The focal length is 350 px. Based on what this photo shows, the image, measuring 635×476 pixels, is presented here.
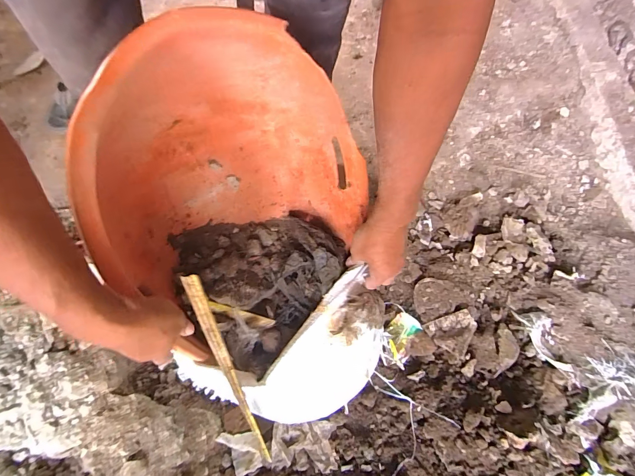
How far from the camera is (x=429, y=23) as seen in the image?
0.884 ft

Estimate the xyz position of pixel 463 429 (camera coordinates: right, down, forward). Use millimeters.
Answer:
(235, 310, 560)

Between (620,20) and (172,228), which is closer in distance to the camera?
(172,228)

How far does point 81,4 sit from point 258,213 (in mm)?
339

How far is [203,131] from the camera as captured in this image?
1.722ft

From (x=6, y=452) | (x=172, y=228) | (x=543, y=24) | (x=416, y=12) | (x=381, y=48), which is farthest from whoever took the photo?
(x=543, y=24)

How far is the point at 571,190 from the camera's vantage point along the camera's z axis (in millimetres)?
836

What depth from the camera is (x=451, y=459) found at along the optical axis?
1.826ft

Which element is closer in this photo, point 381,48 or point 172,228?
point 381,48

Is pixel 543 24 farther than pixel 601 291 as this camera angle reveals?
Yes

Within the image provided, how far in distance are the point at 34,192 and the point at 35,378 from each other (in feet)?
1.691

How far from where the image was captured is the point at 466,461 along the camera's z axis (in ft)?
1.780

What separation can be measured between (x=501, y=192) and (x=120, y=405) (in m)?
0.906

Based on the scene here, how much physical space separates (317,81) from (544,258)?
59.3 centimetres

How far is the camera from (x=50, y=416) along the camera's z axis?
58.3 cm

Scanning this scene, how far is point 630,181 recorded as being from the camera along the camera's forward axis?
2.478 feet

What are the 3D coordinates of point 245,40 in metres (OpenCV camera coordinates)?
(-0.087, -0.236, 0.415)

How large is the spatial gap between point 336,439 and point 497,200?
62.1cm

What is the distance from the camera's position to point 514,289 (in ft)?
2.340

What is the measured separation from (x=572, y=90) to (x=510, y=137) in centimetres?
21.3

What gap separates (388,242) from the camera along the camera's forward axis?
0.464 metres

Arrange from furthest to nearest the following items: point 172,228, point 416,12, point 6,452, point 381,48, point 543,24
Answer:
point 543,24 → point 6,452 → point 172,228 → point 381,48 → point 416,12

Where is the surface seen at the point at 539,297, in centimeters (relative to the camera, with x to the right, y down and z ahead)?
(43.9, 11.8, 68.6)
